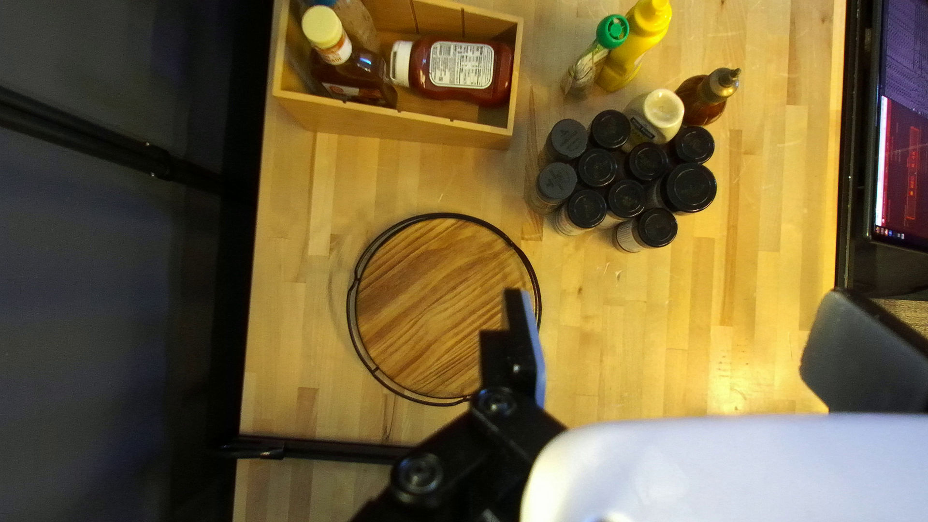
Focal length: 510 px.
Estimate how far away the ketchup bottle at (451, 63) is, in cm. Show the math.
Physical size ≈ 6.8 cm
Endpoints: (448, 98), (453, 40)
Size in pixels = √((453 − 448)² + (98 − 40)²) = 58 px
Depth = focal length × physical size ÷ size in pixels = 510 × 6.8 ÷ 58 = 59.8 cm
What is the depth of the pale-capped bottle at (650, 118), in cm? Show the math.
Physical size ≈ 5.7 cm
Endpoints: (645, 92), (656, 143)
Size in pixels = √((656 − 645)² + (143 − 92)²) = 52 px
Depth = focal length × physical size ÷ size in pixels = 510 × 5.7 ÷ 52 = 55.9 cm
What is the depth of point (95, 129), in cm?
59.5
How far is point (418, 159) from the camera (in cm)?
67.8
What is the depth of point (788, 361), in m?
0.665
